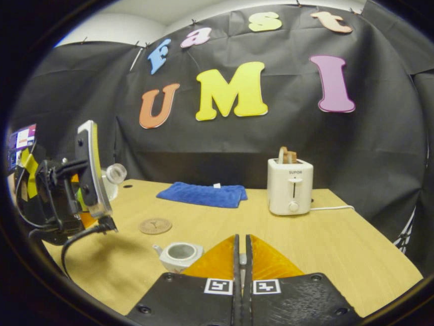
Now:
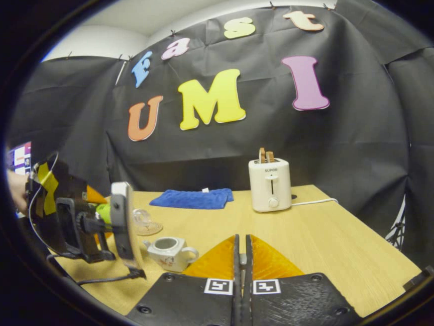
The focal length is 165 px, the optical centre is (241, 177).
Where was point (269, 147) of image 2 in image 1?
[290, 146]
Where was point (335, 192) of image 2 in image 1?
[350, 199]
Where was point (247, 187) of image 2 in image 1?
[263, 187]
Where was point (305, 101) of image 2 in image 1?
[331, 103]
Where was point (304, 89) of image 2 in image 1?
[331, 90]
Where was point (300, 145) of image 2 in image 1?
[321, 147]
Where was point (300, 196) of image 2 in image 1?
[316, 201]
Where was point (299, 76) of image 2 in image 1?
[327, 76]
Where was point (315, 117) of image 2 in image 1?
[339, 120]
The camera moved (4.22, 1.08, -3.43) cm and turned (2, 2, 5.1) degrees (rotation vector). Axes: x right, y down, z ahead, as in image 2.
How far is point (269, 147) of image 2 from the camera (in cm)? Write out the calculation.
Same point in image 1: (290, 146)
Lens distortion: too large to triangulate
Depth ≈ 70.3 cm
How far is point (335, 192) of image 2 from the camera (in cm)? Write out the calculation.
Same point in image 1: (350, 199)
Lens distortion: too large to triangulate
Depth ≈ 66.0 cm
